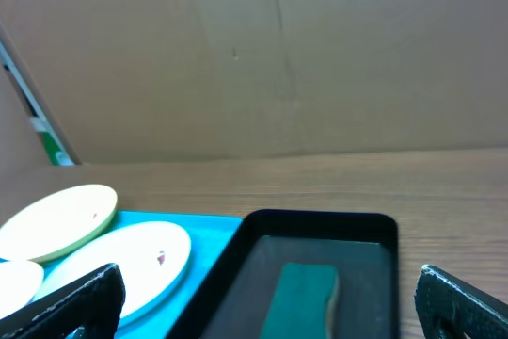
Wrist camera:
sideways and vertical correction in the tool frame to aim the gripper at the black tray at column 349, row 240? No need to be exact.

0.10 m right, 0.17 m down

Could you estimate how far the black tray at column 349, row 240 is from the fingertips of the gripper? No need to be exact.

0.30 m

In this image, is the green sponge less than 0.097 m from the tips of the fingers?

no

